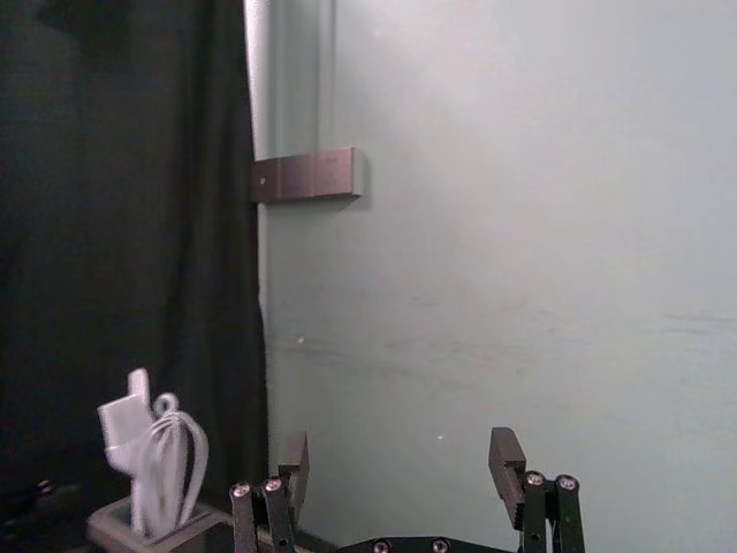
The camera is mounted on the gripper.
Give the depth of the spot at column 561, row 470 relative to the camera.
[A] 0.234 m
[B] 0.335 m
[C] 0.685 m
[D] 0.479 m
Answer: [C]
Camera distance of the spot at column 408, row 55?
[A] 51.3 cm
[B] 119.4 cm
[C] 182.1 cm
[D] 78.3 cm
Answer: [D]
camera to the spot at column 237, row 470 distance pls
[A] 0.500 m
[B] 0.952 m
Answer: [B]
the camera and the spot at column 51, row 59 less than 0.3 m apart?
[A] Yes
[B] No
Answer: [B]
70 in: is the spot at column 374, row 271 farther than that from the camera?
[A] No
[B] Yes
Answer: [A]
